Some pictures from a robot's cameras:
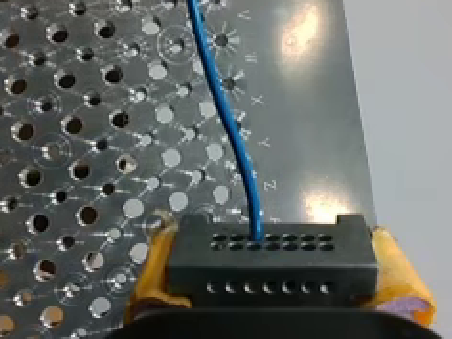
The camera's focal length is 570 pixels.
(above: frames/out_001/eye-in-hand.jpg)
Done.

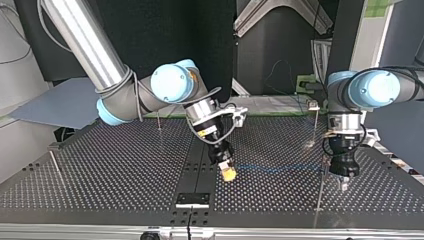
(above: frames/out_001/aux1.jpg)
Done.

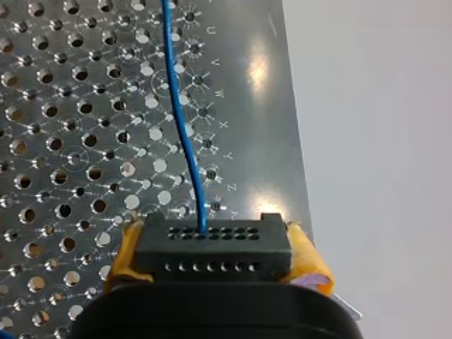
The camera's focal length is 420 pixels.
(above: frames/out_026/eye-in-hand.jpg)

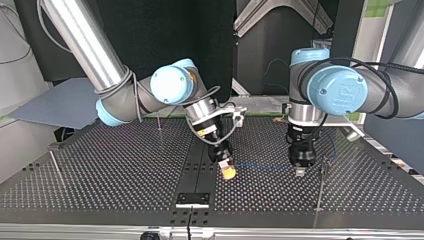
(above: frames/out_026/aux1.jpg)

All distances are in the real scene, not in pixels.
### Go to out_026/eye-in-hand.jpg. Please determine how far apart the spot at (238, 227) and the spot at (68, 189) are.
Between the spot at (238, 227) and the spot at (68, 189), the distance is 6.3in.

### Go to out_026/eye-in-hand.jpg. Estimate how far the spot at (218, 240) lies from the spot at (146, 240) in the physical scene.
In the real scene, the spot at (146, 240) and the spot at (218, 240) are separated by 0.8in, point to point.

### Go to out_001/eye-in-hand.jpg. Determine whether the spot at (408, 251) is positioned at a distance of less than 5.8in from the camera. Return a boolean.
false

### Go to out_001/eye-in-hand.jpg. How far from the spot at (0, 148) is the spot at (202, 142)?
The estimated distance from the spot at (0, 148) to the spot at (202, 142) is 3.3in.

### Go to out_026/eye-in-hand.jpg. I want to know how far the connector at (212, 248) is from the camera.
The connector at (212, 248) has a depth from the camera of 4.3in.

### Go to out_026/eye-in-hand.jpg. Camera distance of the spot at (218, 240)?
The distance between the camera and the spot at (218, 240) comes out to 4.4in.

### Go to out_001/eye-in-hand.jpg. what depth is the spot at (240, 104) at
The scene depth at the spot at (240, 104) is 10.4in.

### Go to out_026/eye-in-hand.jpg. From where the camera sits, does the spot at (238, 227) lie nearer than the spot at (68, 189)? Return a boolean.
true

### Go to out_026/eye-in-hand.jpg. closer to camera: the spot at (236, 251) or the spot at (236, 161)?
Of the spot at (236, 251) and the spot at (236, 161), the lower depth value goes to the spot at (236, 251).

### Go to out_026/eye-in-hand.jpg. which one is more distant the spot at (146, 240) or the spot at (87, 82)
For the spot at (146, 240) versus the spot at (87, 82), the deeper object is the spot at (87, 82).

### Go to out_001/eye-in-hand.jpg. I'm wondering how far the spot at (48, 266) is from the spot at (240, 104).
Between the spot at (240, 104) and the spot at (48, 266), the distance is 4.3in.

